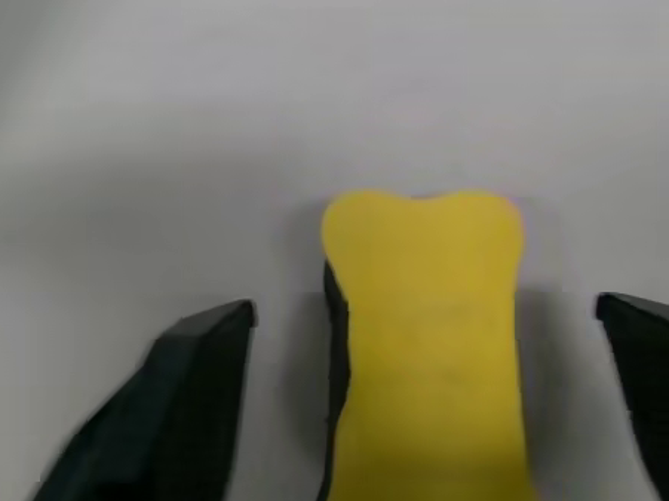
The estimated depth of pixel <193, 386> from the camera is 0.074 metres.
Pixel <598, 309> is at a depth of 0.097 metres.
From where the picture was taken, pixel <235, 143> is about 0.137 metres away.
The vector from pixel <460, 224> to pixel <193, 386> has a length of 0.057 metres.
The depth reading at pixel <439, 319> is 0.100 metres.
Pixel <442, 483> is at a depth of 0.090 metres.
